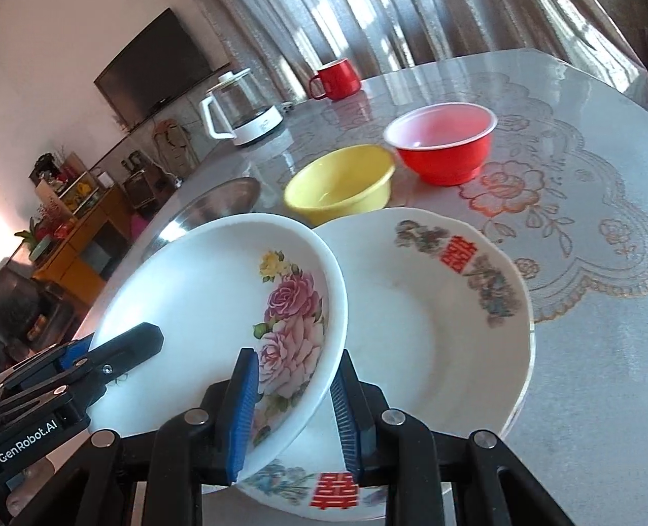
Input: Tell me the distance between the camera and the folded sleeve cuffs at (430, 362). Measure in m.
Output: Folded sleeve cuffs not found.
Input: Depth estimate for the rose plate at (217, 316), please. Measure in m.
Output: 0.161
